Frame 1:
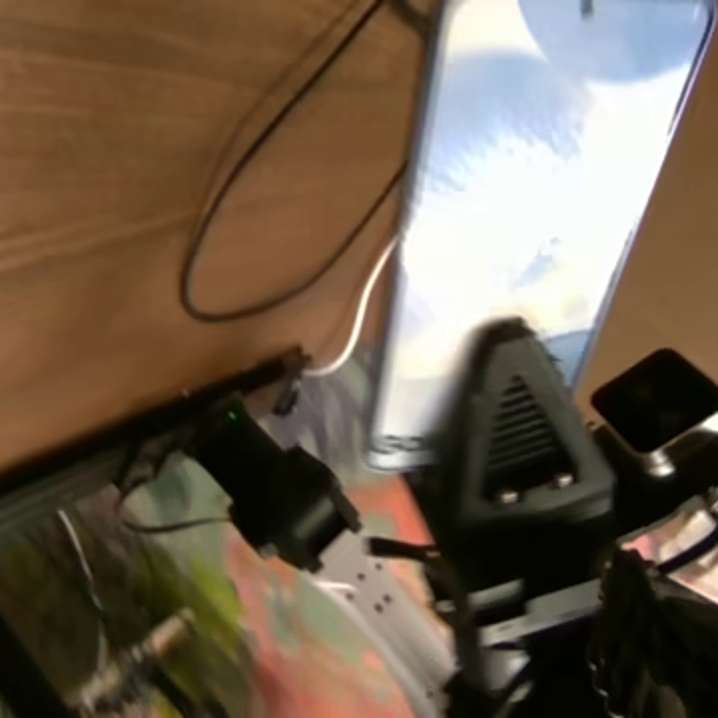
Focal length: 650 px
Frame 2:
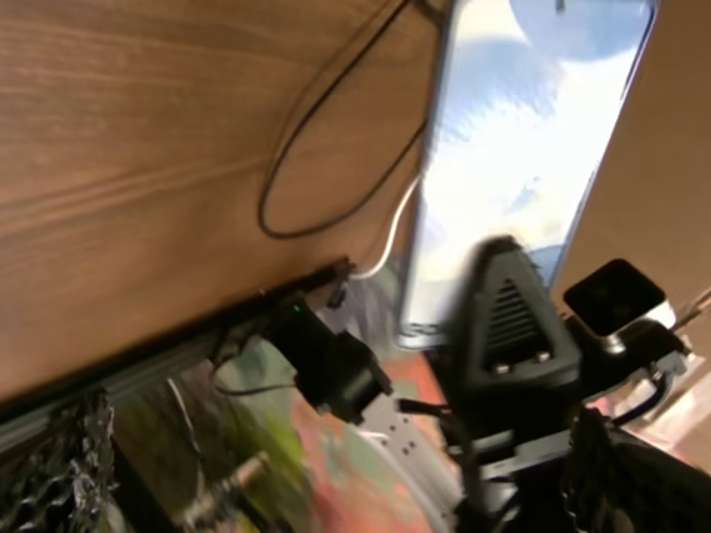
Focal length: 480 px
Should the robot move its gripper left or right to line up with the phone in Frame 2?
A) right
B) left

A

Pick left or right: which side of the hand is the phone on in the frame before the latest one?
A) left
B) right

B

